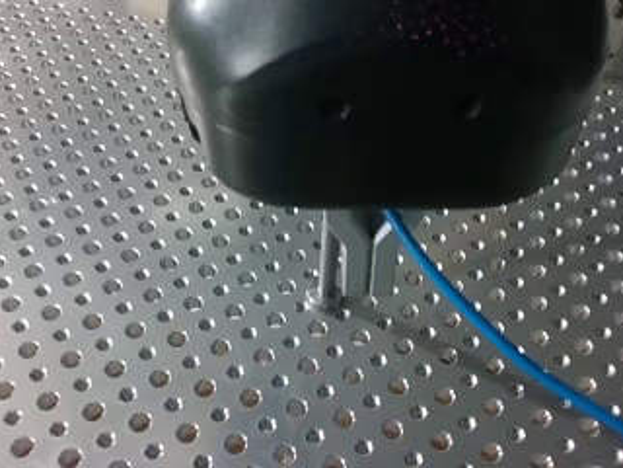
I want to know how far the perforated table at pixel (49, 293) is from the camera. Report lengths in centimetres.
28.3 cm
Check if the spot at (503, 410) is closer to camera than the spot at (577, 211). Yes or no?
yes
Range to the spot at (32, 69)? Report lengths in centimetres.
39.9 cm
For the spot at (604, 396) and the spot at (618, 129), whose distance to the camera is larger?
the spot at (618, 129)
